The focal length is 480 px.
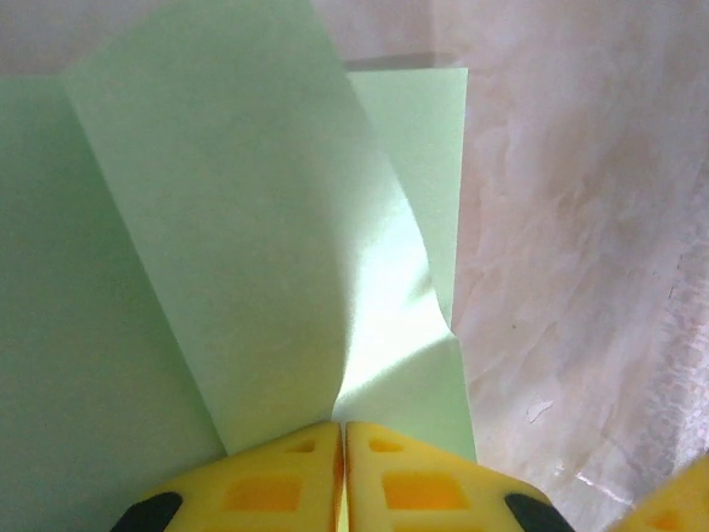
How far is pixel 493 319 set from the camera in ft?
0.403

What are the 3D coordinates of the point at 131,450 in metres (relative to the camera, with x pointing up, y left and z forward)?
(-0.026, 0.032, 0.066)

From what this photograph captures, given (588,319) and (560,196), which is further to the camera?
(588,319)

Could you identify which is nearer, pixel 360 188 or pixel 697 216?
pixel 360 188

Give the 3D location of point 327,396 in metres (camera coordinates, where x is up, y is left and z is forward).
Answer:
(-0.024, 0.005, 0.088)

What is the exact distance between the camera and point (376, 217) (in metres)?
0.086

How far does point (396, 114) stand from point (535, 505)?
0.063 m

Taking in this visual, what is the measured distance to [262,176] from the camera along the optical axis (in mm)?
69

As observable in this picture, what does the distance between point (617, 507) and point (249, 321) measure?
10.73 inches

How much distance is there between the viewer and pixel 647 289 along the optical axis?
0.198m

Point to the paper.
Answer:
[261, 255]

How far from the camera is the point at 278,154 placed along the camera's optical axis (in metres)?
0.070

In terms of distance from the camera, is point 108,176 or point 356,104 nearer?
point 108,176

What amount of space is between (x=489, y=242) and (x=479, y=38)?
4.4 centimetres

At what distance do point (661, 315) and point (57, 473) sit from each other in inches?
9.50

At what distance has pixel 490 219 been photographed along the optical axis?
0.363 ft

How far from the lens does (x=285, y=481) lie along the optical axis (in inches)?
2.75

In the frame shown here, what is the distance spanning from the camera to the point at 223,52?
6.1cm
